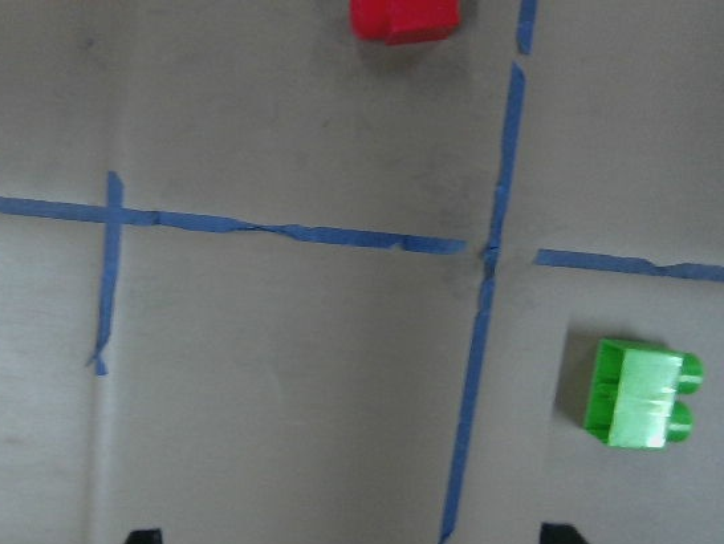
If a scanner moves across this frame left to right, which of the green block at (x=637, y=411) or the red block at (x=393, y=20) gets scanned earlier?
The red block.
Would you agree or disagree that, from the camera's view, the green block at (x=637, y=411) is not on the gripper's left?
Agree.
